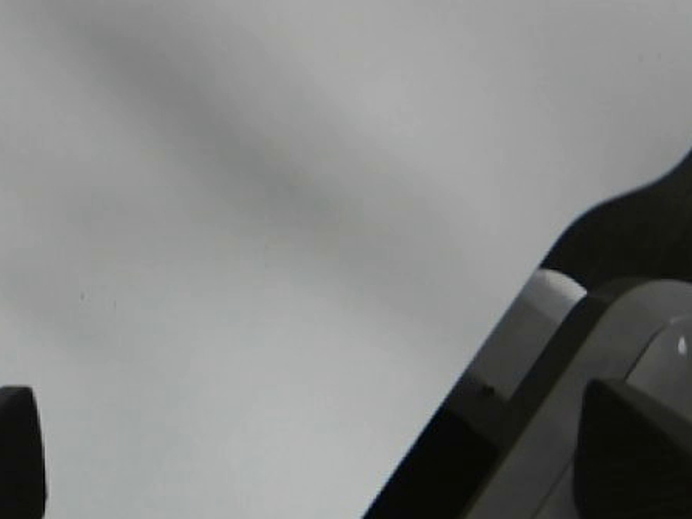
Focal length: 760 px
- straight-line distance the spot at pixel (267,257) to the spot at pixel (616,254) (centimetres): 101
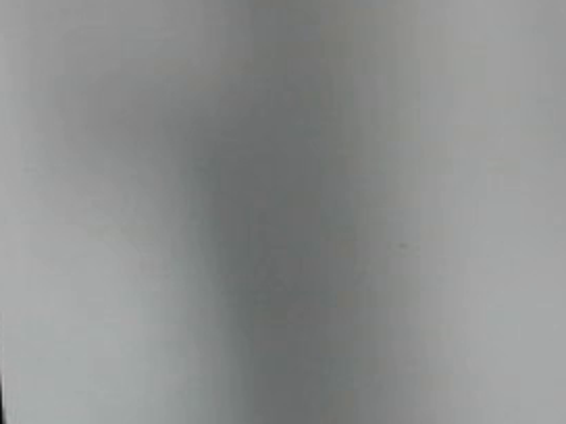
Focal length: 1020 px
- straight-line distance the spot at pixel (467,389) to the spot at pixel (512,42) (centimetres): 10
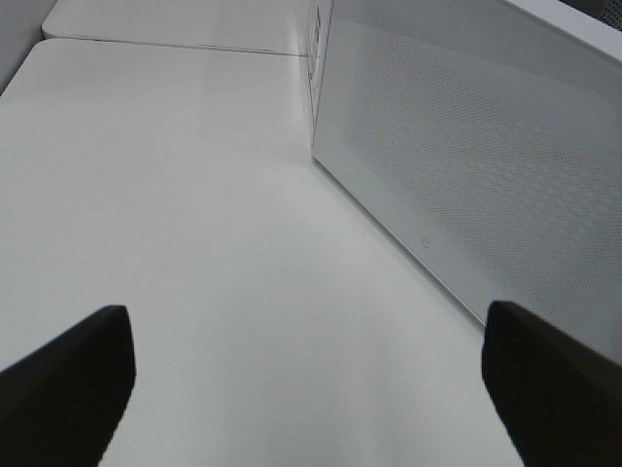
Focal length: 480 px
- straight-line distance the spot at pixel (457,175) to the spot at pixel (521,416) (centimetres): 29
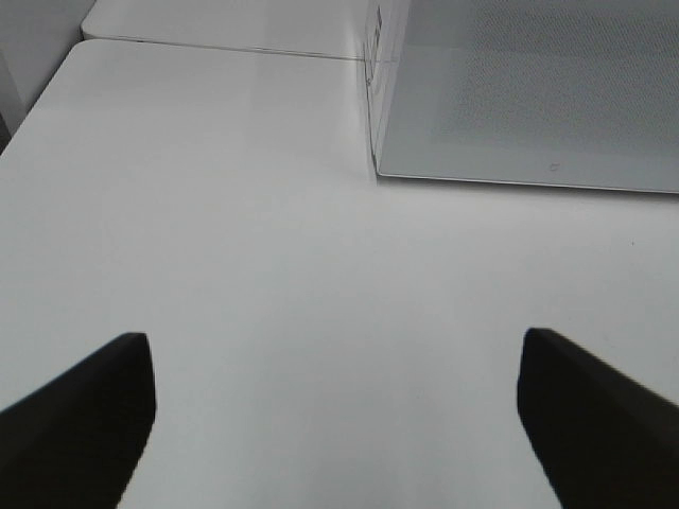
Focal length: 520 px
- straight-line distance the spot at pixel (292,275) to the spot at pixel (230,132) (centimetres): 21
